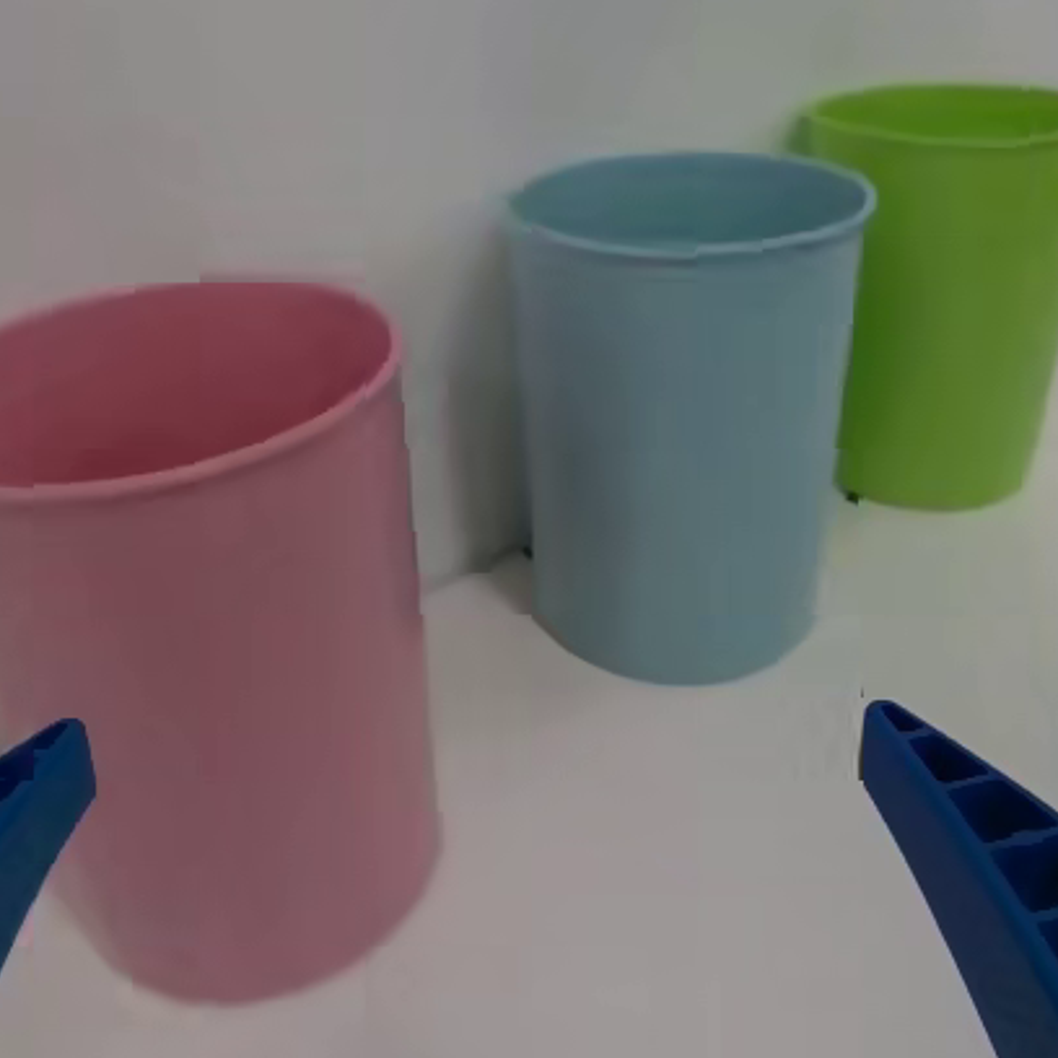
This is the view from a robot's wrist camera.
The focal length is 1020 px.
Distance of the light blue bin located at column 685, row 426 relative to the pink bin located at column 193, row 657?
a) 38 inches
b) 18 inches
c) 77 inches
d) 9 inches
=> d)
Tell me if the light blue bin located at column 685, row 426 would slide into a 2.4 inches opening without touching the sides.
a) Yes
b) No
=> b)
To pick up the pink bin located at column 193, row 657, how wide is it across?
a) 6 inches
b) 3 inches
=> a)
Is the pink bin located at column 193, row 657 farther from the camera than the light blue bin located at column 685, row 426, or is it the other way around?
a) the light blue bin
b) the pink bin
=> a)
Check the length of the light blue bin located at column 685, row 426.
a) 11 inches
b) 39 inches
c) 20 inches
d) 74 inches
=> a)
Give me the longest visible dimension of the pink bin located at column 193, row 657.
a) 11 inches
b) 7 inches
=> a)
